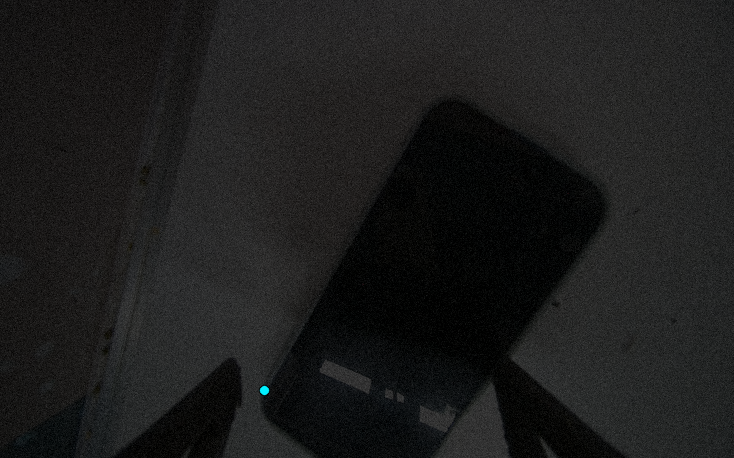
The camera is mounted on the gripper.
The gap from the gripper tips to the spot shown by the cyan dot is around 5.6 centimetres.
